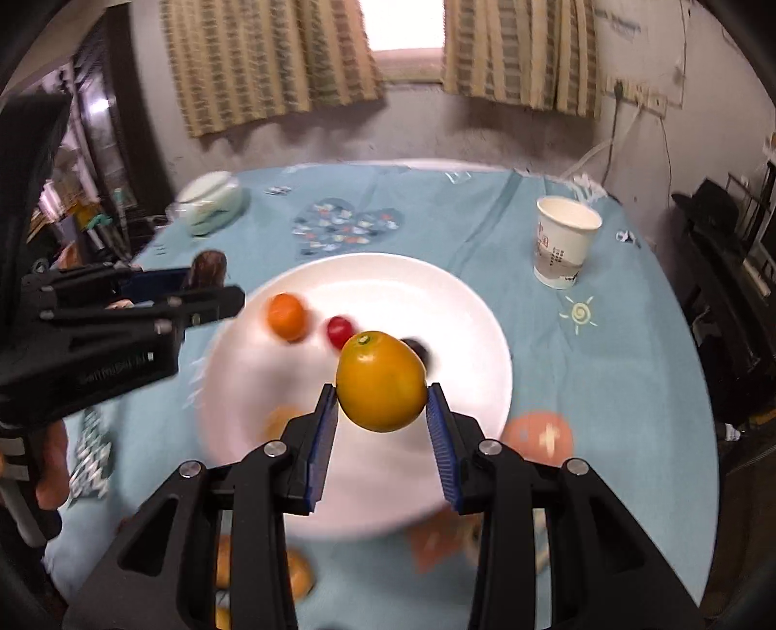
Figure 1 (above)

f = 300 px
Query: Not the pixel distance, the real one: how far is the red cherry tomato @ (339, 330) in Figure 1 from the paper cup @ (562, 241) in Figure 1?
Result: Best guess: 23 centimetres.
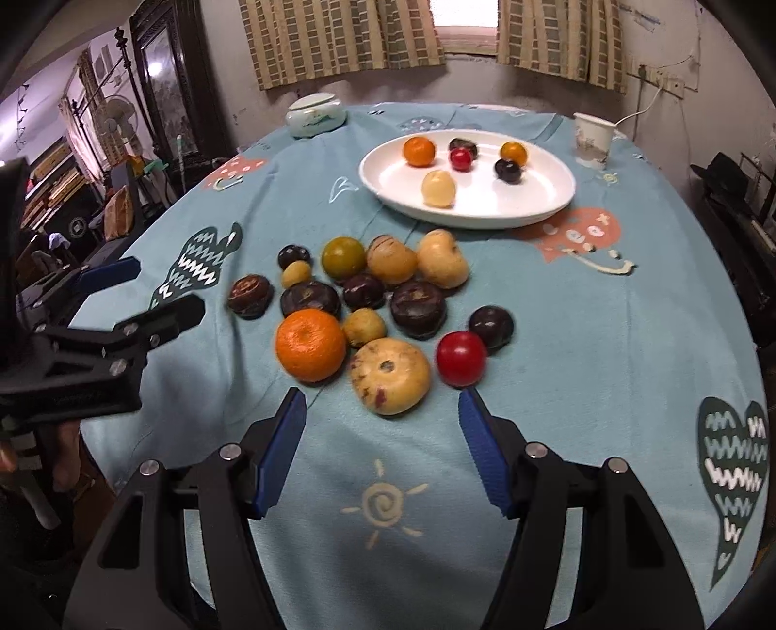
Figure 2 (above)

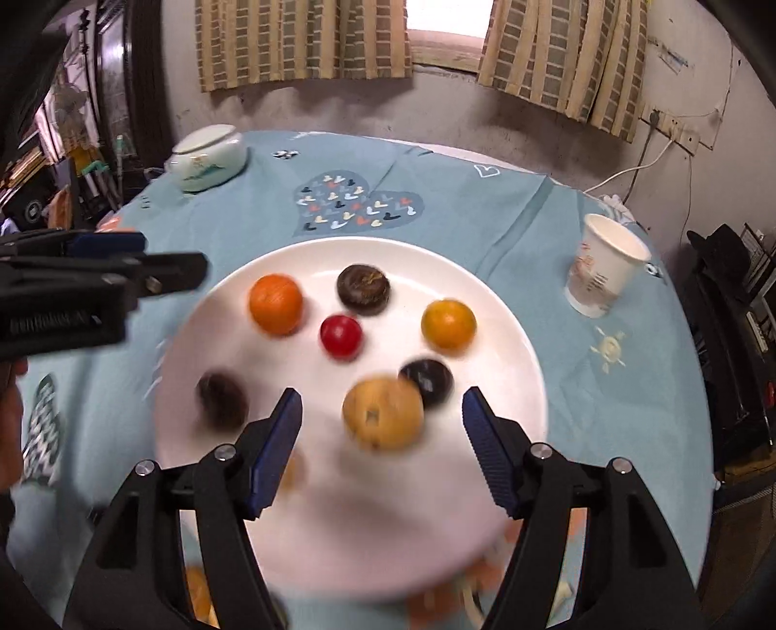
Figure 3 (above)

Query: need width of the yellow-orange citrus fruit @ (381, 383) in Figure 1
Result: Around 3 centimetres across.
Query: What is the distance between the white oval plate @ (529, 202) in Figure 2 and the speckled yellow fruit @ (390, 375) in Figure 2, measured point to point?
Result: 25 centimetres or so.
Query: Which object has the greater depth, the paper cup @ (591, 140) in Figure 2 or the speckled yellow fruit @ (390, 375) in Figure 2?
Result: The paper cup is farther.
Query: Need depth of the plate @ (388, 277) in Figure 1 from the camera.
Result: Roughly 29 centimetres.
